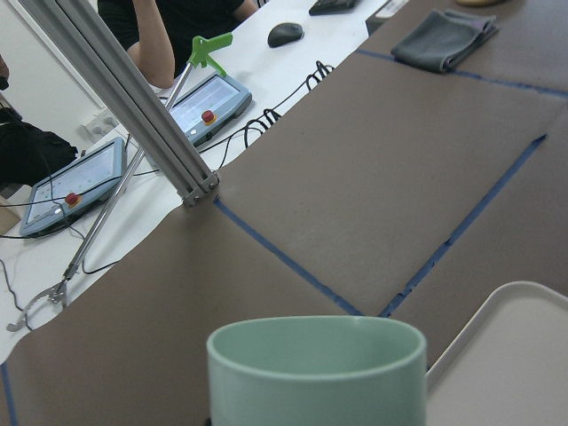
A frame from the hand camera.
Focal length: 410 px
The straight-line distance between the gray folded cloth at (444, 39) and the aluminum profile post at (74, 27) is 56 cm.
